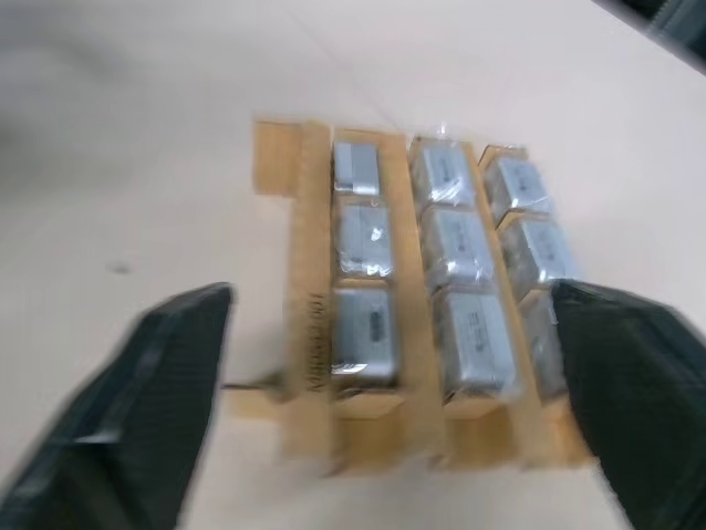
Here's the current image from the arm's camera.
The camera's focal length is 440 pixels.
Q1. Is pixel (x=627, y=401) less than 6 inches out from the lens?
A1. Yes

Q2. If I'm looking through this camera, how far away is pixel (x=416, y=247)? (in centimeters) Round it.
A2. 21 centimeters

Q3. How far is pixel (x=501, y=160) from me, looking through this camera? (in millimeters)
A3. 252 millimeters

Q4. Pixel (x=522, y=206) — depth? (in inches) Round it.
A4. 9 inches

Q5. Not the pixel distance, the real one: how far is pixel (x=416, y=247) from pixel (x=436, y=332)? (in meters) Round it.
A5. 0.04 meters

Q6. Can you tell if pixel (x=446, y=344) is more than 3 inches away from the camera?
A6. Yes

